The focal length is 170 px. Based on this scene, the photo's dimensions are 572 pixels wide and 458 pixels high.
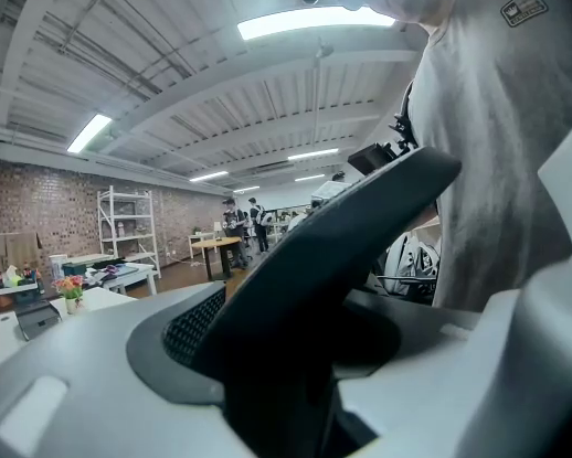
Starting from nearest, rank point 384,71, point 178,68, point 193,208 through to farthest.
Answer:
1. point 178,68
2. point 384,71
3. point 193,208

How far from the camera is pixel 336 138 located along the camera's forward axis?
4.339 meters

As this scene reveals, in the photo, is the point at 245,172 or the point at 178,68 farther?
the point at 245,172

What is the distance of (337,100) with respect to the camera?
8.313 feet

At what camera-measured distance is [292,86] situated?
2.005m

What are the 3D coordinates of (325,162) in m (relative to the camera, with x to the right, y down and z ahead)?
(1.253, -2.018, 4.890)

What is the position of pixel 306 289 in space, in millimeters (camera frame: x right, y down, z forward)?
(10, 30, 81)

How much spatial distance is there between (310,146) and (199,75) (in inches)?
144.19

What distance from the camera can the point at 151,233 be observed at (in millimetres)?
3277

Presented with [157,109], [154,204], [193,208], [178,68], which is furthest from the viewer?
[193,208]

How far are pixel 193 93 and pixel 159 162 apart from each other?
295.7cm

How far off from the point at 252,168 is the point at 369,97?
3.638 metres

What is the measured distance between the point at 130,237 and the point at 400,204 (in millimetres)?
4013

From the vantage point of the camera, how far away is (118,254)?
8.379ft

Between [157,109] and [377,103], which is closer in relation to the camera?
[157,109]

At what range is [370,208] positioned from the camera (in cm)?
8.1

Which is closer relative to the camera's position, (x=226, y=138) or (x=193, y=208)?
(x=226, y=138)

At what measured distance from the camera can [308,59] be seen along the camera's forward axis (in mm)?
1229

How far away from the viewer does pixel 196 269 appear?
3.845 m

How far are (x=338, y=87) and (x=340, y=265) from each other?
3.219 metres

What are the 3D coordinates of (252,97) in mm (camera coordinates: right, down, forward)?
(-481, -2072, 2106)

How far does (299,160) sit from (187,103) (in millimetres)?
3767

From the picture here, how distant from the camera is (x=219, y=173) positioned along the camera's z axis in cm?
417.5
